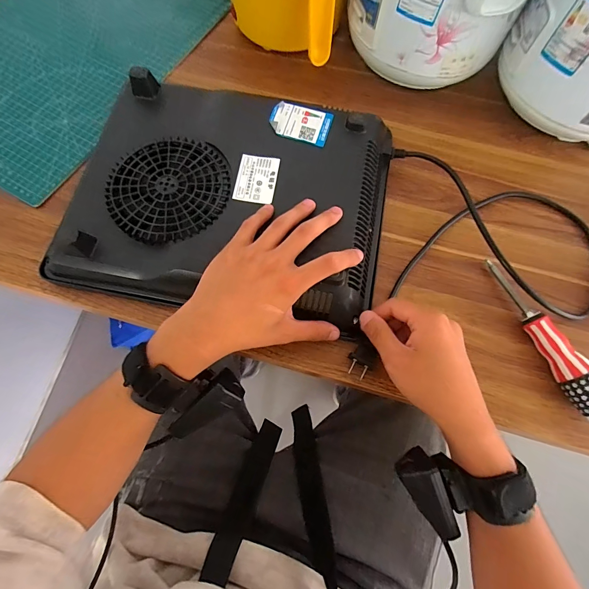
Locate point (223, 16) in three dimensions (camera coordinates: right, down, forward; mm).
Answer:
(-105, -411, 500)

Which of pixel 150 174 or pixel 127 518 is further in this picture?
pixel 127 518

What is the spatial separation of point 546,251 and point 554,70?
202mm

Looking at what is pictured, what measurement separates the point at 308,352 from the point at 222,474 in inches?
8.96

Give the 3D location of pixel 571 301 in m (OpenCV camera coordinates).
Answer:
(0.305, 0.008, 0.373)

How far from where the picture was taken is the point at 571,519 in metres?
1.114

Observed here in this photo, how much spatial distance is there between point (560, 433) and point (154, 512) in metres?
0.469

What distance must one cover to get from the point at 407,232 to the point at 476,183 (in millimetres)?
113

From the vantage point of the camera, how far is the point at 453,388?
261 mm

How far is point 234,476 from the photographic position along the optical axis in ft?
1.441

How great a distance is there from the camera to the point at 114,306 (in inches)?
14.20

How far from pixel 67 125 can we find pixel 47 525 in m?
0.431

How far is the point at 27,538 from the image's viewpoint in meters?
0.243

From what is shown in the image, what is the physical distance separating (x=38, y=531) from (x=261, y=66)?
1.845 ft

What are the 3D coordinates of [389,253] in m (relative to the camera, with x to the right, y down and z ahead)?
(0.109, -0.047, 0.387)

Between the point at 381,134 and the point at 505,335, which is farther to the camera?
the point at 381,134

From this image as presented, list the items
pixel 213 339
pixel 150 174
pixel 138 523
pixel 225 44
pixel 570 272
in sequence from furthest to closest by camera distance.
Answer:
pixel 225 44
pixel 138 523
pixel 570 272
pixel 150 174
pixel 213 339

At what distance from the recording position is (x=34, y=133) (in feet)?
1.373

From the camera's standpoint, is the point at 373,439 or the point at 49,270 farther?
the point at 373,439

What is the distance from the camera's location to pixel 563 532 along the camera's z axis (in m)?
1.122

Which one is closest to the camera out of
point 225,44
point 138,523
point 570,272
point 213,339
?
point 213,339

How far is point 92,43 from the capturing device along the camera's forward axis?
1.518ft

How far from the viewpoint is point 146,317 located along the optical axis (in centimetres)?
36.3
